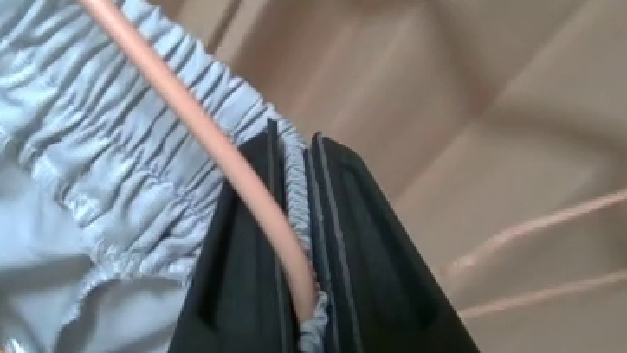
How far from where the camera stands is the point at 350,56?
0.631 m

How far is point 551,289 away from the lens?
612 mm

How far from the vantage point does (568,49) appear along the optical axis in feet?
1.661

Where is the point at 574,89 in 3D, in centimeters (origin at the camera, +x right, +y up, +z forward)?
(22.7, 7.7, 52.2)

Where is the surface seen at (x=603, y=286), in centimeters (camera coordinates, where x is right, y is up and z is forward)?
(28.4, -10.9, 58.6)

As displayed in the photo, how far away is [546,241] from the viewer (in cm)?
59.7

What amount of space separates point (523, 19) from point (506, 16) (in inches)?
0.59

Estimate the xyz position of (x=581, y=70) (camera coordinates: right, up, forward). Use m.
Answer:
(0.228, 0.092, 0.512)

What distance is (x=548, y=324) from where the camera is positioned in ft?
2.056

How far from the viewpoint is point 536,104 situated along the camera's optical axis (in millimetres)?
542

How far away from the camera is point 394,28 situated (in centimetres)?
58.8

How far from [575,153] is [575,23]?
0.123m

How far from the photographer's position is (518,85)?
1.765 ft

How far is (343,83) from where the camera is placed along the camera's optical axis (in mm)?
648

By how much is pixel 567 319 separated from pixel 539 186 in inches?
5.89
